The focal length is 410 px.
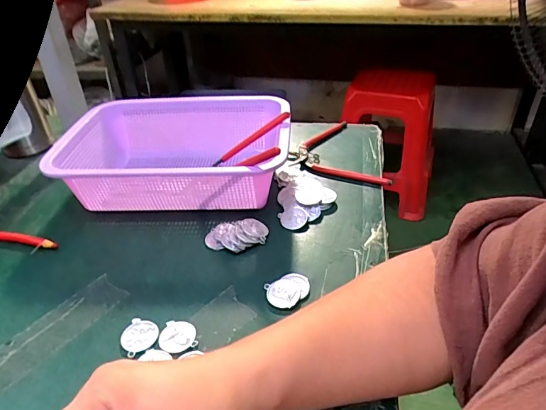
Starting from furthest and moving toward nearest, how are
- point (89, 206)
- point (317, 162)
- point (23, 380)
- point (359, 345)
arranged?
point (317, 162) > point (89, 206) > point (23, 380) > point (359, 345)

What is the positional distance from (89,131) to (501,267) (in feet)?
1.56

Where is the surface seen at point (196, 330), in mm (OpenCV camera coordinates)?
(-63, 105, 344)

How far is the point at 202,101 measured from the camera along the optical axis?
1.827 feet

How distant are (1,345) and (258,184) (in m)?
0.27

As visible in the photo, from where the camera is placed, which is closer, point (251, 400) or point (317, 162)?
point (251, 400)

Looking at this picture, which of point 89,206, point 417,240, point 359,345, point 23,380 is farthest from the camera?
point 417,240

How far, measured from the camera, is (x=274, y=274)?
0.39 m

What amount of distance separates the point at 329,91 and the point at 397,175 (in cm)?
72.1

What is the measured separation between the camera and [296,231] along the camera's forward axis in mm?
443

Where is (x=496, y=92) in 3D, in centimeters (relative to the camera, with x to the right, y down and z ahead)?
(113.4, -57.2, 210.8)

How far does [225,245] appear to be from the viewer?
0.42m

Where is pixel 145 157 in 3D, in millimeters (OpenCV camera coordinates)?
(-178, -66, 581)

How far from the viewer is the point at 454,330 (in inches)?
10.52

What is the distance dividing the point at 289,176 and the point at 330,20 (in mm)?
873

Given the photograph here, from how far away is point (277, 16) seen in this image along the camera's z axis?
117.4 cm

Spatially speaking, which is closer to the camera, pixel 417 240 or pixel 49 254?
pixel 49 254

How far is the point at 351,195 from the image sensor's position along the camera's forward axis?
495 millimetres

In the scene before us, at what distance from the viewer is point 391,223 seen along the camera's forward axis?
161.9cm

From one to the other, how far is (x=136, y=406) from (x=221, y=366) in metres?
0.05

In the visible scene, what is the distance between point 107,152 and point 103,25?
113.9 centimetres

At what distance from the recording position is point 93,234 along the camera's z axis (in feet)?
1.50

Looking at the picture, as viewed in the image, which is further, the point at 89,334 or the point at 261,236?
the point at 261,236
